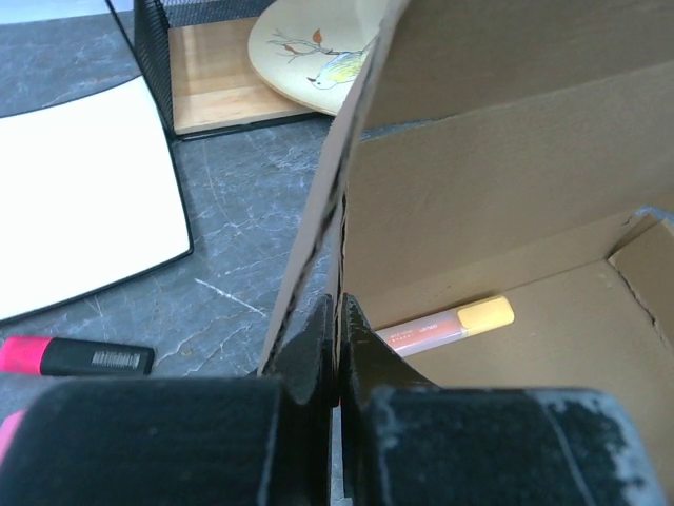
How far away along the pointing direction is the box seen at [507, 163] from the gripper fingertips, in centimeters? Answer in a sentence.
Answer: Projected onto the approach axis, the distance from the fingertips to the box seen at [507, 163] comes to 6.1 cm.
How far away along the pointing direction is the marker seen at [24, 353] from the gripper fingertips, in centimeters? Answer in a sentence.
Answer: Projected onto the approach axis, the distance from the fingertips to the marker seen at [24, 353] comes to 5.0 cm.
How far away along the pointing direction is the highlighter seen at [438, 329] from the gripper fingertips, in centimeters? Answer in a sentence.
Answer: Projected onto the approach axis, the distance from the fingertips to the highlighter seen at [438, 329] comes to 7.2 cm.
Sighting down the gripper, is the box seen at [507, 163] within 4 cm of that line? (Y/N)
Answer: N
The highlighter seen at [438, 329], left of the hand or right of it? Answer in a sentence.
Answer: Measured against the claw, the highlighter seen at [438, 329] lies right.
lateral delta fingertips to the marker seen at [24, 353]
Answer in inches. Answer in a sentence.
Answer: The left-right offset of the marker seen at [24, 353] with respect to the end effector is 8.8 in left.
